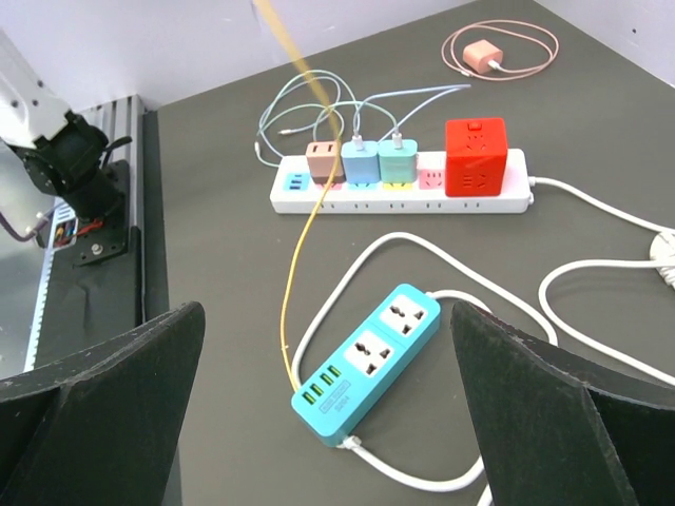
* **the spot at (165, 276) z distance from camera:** 0.517 metres
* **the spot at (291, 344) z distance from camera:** 0.423 metres
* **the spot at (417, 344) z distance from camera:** 0.376 metres
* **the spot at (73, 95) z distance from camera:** 0.759 metres
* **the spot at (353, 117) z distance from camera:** 0.624 metres
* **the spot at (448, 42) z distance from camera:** 0.701 metres
